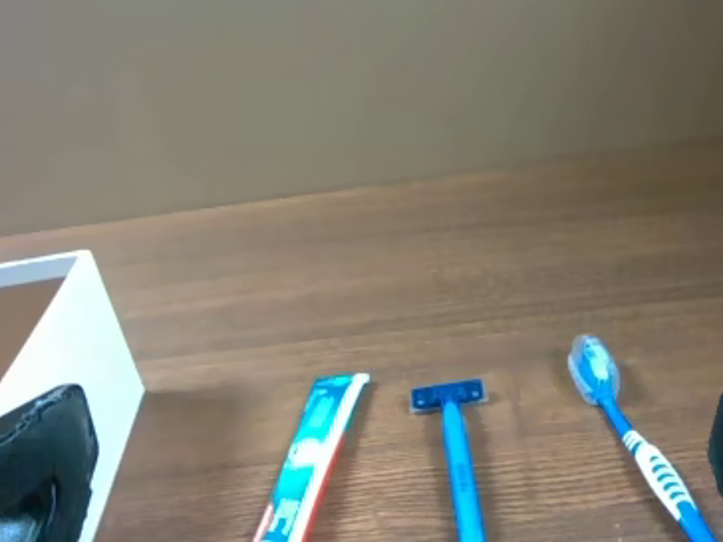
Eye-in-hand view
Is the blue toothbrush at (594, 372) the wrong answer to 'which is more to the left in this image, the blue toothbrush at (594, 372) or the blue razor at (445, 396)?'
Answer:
yes
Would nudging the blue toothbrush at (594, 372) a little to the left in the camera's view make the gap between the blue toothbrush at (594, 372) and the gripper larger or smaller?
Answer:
smaller
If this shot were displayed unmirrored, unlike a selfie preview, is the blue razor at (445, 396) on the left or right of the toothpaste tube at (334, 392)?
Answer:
right
